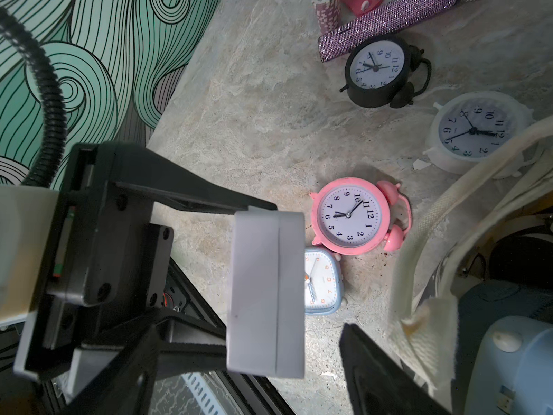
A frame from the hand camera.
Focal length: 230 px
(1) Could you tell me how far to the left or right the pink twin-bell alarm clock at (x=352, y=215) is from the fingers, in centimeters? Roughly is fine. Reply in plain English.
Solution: The off-center distance of the pink twin-bell alarm clock at (x=352, y=215) from the gripper centerline is 16 cm right.
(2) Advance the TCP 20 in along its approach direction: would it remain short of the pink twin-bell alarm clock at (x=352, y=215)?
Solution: no
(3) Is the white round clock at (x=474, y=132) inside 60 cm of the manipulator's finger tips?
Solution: yes
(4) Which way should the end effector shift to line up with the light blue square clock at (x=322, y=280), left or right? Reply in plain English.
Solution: In the photo, the light blue square clock at (x=322, y=280) is found to the right of the gripper.
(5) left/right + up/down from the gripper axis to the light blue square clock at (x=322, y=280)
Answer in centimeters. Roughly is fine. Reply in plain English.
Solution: To center the light blue square clock at (x=322, y=280) on the tool axis, the gripper moves 12 cm right and 16 cm down.
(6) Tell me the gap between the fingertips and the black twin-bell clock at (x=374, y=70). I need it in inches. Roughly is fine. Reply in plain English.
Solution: Straight-line range from the fingertips to the black twin-bell clock at (x=374, y=70): 16 in.
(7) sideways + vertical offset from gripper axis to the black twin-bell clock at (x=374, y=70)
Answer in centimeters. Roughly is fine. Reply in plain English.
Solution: The sideways and vertical offset from the gripper's axis to the black twin-bell clock at (x=374, y=70) is 19 cm right and 10 cm up.
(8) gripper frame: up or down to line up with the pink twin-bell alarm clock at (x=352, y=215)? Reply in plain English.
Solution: In gripper coordinates, pointing straight at the pink twin-bell alarm clock at (x=352, y=215) requires the gripper to move down.
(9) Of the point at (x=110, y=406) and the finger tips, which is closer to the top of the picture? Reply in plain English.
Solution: The finger tips are closer to the top edge than the point at (x=110, y=406).
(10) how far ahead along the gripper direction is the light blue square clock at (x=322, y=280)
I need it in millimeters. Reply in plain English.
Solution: The light blue square clock at (x=322, y=280) lies ahead of the gripper tips, along the gripper axis, by 207 mm.
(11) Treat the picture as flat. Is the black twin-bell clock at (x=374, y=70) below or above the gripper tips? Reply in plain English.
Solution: In the picture, the black twin-bell clock at (x=374, y=70) is above the gripper tips.
